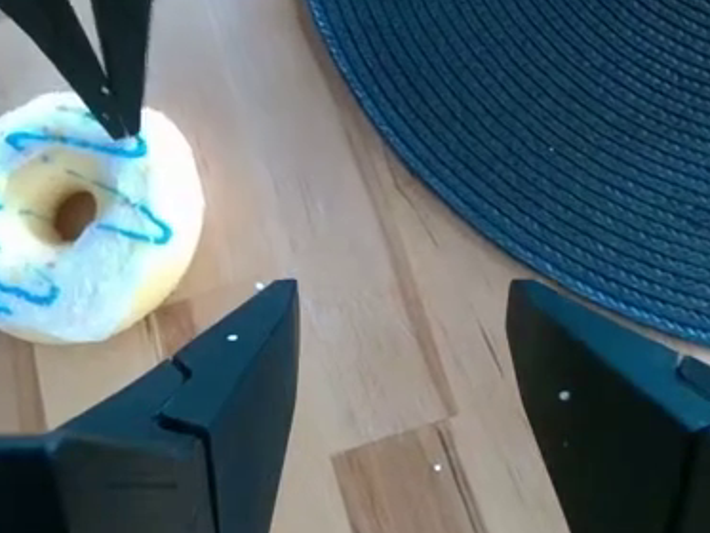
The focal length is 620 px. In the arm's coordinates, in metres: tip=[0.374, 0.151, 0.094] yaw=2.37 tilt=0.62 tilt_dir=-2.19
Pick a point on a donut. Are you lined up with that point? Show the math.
Donut: pixel (71, 212)
Going straight down, the gripper lands at: (420, 331)
Gap right in the image ≈ -0.117 m
Gap up in the image ≈ 0.040 m
Image right, in the arm's axes = (cos(yaw), sin(yaw)) = (cos(2.37), sin(2.37)) = (-0.717, 0.697)
Image up, in the arm's axes = (-sin(yaw), cos(yaw)) = (-0.697, -0.717)
Move = gap right · image right + gap up · image up = -0.117 · (-0.717, 0.697) + 0.040 · (-0.697, -0.717) = (0.056, -0.110) m
New position = tip + move = (0.374, 0.151) + (0.056, -0.110) = (0.430, 0.041) m
Distance to move = √(0.056² + (-0.110)²) = 0.123 m
Lined up (within 0.02 m)? 0.123 ≥ 0.02, so no
